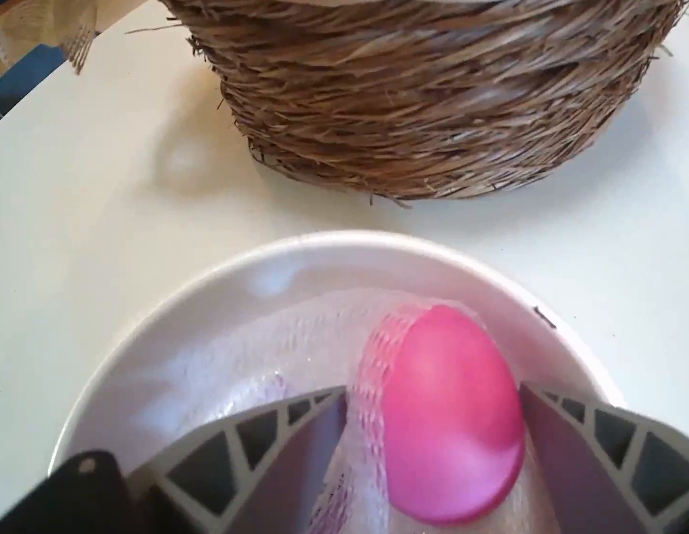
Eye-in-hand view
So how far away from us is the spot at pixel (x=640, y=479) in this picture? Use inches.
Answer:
It's about 2.7 in away.
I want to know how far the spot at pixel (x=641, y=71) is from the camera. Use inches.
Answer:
Somewhere near 6.0 in.
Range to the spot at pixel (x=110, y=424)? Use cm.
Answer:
Its depth is about 12.5 cm.
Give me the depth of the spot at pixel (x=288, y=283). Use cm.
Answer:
13.4 cm or so.
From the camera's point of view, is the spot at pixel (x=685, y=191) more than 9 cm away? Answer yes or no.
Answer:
yes
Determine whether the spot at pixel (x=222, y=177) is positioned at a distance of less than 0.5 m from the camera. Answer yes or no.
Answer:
yes
